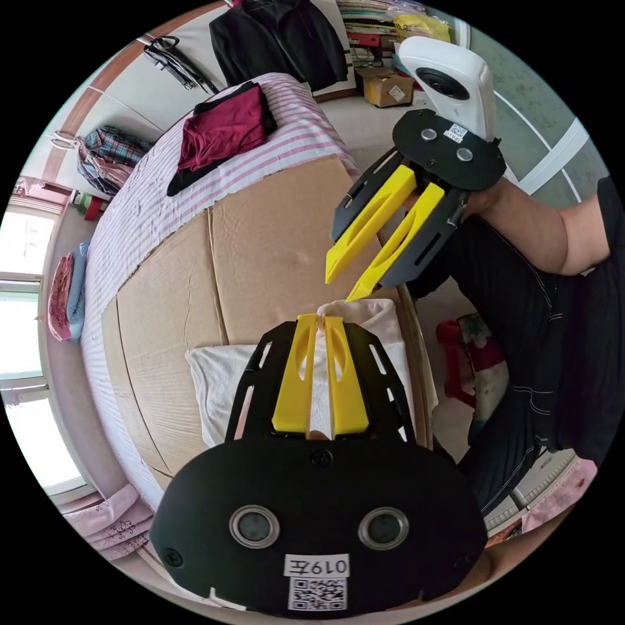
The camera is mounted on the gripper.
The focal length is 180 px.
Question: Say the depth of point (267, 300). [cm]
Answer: 37.3 centimetres.

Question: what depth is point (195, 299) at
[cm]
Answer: 41.8 centimetres.

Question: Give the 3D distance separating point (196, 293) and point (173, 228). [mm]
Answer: 324 millimetres.

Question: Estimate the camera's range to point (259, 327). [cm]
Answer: 37.7 centimetres.

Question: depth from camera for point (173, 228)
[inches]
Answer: 19.2 inches.

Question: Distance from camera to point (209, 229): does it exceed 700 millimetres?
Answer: No.

